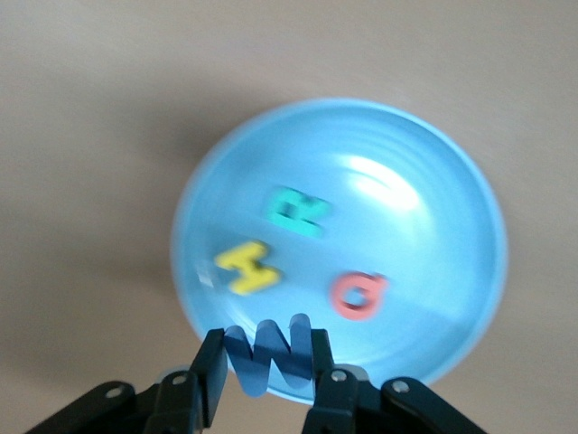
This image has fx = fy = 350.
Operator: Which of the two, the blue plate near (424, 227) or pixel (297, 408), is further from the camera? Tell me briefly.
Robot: Pixel (297, 408) is further away.
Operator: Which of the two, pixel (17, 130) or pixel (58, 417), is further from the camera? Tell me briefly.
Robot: Pixel (17, 130) is further away.
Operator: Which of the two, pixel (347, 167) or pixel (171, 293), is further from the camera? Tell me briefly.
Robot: Pixel (171, 293) is further away.
